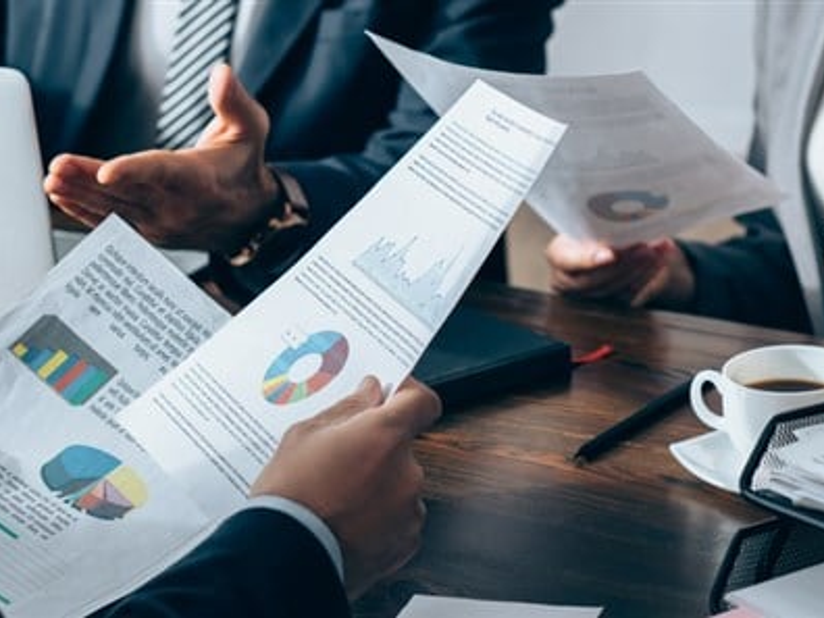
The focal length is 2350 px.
[INFO] the black ballpoint pen at pixel (633, 423) width across: 0.01 m.
